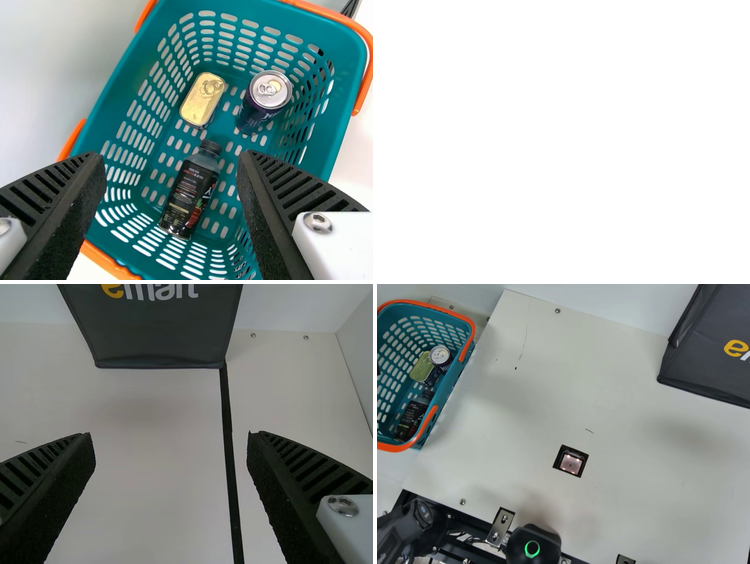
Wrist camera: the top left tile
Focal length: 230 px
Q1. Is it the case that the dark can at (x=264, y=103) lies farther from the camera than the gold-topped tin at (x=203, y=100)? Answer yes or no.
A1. no

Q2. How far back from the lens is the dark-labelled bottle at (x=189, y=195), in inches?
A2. 14.1 inches

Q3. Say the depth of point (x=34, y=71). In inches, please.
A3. 14.0 inches

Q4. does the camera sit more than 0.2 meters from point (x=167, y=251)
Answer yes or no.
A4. yes

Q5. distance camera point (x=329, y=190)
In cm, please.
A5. 8.2 centimeters

